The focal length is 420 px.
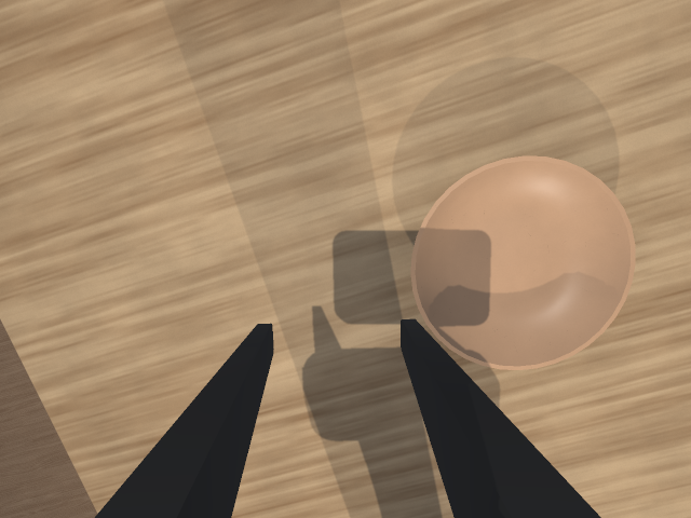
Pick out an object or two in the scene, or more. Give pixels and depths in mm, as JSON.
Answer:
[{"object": "bowl", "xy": [523, 262], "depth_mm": 299}]

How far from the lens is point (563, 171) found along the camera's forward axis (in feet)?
0.876

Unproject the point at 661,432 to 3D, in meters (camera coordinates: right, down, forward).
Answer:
(0.242, 0.133, 0.324)

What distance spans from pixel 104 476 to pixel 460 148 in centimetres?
38.8

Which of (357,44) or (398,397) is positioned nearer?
(357,44)

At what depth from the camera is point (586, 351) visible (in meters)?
0.314

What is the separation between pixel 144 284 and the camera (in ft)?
1.050

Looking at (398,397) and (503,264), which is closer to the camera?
(503,264)

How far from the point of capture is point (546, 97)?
0.917ft

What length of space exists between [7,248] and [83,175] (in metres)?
0.086

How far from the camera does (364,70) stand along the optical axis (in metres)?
0.282

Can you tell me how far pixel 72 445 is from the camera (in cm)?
35.2

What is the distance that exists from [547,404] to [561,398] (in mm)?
11

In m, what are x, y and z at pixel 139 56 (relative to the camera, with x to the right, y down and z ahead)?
(-0.139, -0.137, 0.287)

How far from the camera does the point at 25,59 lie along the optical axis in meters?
0.291

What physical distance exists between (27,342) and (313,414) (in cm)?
23.3

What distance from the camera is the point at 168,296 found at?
12.64 inches
